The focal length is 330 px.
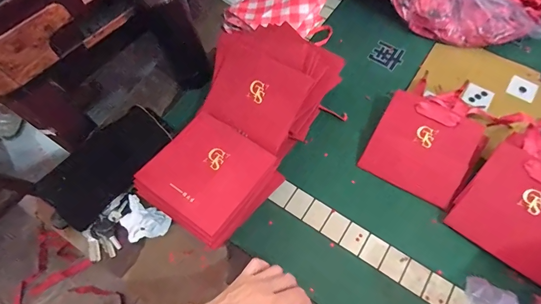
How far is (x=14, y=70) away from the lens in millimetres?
394

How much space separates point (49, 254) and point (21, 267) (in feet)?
0.31

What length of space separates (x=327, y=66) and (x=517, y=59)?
0.38 m

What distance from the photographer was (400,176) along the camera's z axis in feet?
1.63

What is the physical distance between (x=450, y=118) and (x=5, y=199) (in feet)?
3.56

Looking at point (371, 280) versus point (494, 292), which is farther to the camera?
point (371, 280)

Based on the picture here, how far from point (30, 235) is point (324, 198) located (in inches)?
36.15

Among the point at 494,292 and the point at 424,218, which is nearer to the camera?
the point at 494,292

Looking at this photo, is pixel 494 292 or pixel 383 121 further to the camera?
pixel 383 121

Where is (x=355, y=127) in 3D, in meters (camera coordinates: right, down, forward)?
(0.140, -0.041, 0.542)

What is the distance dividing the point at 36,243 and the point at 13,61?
790 mm

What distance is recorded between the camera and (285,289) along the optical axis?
0.38m

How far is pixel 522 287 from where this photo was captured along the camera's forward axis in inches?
16.41

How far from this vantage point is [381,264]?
1.486 feet

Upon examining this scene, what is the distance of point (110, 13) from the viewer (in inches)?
17.58

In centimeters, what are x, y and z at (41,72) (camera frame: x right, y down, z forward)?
(-29.6, -10.3, 42.4)

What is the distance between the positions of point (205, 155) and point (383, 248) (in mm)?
283

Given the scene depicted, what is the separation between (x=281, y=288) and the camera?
37.6 cm

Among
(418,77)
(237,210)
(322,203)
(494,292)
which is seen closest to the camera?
(494,292)

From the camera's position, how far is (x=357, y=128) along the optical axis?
54.1 centimetres

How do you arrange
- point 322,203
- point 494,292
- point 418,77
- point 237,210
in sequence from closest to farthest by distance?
point 494,292
point 237,210
point 322,203
point 418,77

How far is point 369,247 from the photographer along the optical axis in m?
0.46

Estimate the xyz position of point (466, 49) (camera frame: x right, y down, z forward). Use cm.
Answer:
(35.8, -18.7, 59.9)
